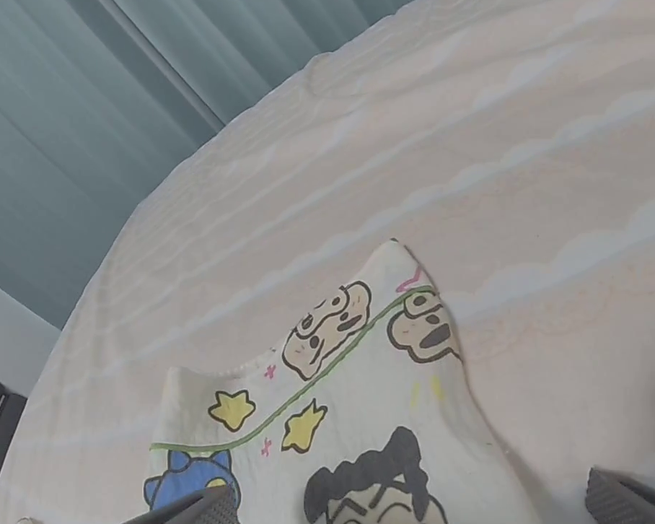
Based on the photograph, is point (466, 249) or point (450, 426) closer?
point (450, 426)

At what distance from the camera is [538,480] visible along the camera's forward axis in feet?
0.243

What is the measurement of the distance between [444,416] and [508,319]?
0.039 meters

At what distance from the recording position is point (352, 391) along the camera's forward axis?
0.129 m

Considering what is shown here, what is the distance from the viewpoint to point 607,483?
0.055 metres

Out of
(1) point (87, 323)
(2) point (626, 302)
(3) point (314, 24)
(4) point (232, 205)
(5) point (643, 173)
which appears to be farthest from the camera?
(3) point (314, 24)

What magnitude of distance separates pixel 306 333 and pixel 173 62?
4.225 feet

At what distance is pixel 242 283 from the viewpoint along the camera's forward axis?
268mm

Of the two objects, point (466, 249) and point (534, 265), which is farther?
point (466, 249)

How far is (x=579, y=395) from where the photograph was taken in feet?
0.264

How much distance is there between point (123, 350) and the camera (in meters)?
0.362

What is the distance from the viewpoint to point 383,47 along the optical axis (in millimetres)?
527

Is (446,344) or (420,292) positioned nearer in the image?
(446,344)

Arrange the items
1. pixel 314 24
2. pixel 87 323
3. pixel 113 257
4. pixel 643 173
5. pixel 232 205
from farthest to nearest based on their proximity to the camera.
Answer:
pixel 314 24 > pixel 113 257 > pixel 87 323 > pixel 232 205 > pixel 643 173

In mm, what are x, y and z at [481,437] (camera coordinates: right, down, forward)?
(39, 46, 86)

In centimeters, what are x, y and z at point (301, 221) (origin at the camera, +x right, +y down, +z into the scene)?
(-1.8, -2.8, 26.7)

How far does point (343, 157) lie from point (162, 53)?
3.811 feet

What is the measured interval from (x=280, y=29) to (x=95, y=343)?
1.024m

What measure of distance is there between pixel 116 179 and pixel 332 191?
1467 millimetres

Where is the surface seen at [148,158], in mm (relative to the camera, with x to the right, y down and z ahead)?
(-678, -392, 1367)

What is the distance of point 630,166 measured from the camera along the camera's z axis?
11.6 centimetres

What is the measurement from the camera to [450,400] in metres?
0.099

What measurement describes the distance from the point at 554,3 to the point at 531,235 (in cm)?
26.8
